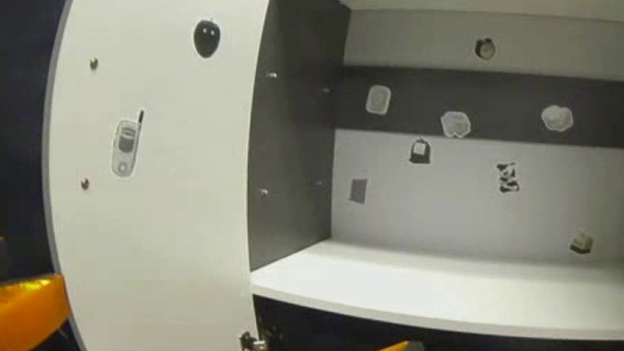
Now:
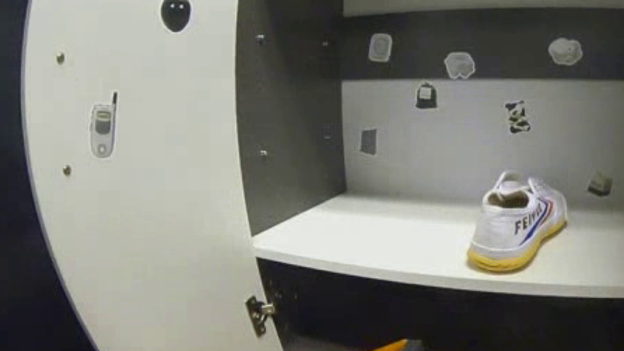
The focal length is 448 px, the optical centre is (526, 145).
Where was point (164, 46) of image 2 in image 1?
[192, 70]
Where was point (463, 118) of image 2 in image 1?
[455, 174]
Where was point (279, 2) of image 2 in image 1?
[292, 42]
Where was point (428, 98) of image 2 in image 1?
[422, 153]
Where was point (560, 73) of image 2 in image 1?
[551, 138]
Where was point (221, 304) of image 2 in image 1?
[217, 335]
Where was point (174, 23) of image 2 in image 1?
[203, 48]
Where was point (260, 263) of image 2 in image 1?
[255, 299]
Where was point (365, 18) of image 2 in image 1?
[365, 69]
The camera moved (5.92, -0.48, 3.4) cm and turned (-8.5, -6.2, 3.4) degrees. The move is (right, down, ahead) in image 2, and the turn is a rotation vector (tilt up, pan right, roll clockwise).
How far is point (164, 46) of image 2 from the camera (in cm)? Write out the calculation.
Same point in image 1: (192, 70)
Lens distortion: too large to triangulate
Depth ≈ 30.3 cm
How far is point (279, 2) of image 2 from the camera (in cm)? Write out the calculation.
Same point in image 1: (292, 42)
Lens distortion: too large to triangulate
Depth ≈ 49.3 cm
